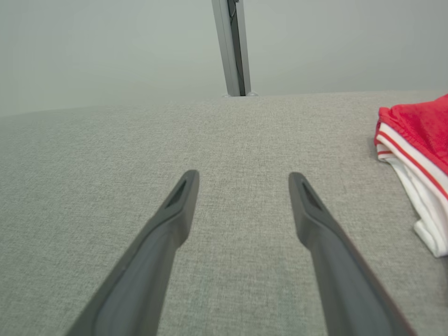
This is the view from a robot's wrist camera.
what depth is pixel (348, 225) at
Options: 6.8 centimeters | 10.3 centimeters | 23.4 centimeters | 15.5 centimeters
15.5 centimeters
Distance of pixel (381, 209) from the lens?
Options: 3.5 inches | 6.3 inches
6.3 inches
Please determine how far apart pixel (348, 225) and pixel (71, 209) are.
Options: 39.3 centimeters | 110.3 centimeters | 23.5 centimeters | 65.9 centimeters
23.5 centimeters
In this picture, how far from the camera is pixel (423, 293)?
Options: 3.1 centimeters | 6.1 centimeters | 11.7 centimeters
11.7 centimeters
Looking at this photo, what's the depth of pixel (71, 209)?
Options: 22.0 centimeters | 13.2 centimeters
22.0 centimeters
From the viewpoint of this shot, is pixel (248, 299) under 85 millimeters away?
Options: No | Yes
No
